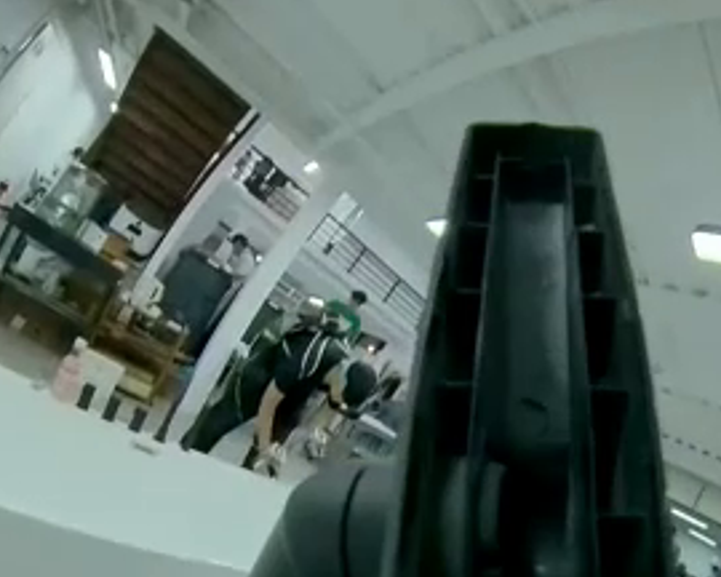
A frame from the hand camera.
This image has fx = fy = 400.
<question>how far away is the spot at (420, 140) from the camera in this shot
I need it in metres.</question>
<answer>3.42</answer>
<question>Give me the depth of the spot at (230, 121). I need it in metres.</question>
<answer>4.97</answer>
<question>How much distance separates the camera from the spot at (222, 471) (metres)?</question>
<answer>1.58</answer>
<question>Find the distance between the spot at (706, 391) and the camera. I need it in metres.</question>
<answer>3.01</answer>
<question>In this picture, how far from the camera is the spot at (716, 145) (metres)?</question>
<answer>1.47</answer>
